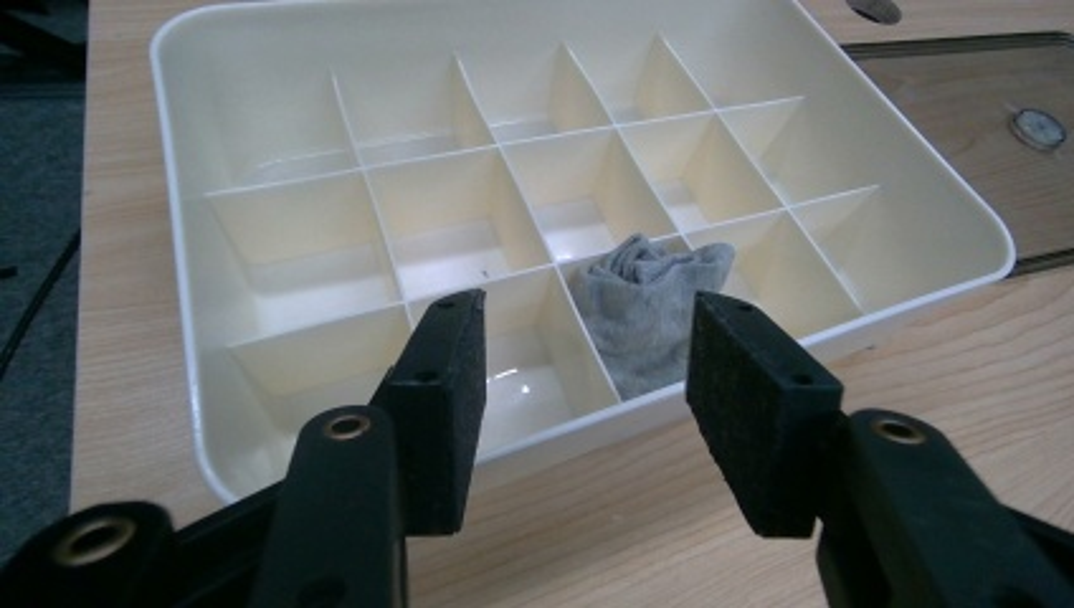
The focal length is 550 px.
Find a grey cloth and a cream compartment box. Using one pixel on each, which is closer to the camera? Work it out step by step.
Grey cloth: pixel (637, 290), depth ~ 18.9 cm
Cream compartment box: pixel (523, 160), depth ~ 24.6 cm
Compare the depths: 18.9 < 24.6
Closer to the camera: grey cloth
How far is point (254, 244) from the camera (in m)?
0.227
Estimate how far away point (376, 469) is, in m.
0.061
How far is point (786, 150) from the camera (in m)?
0.304
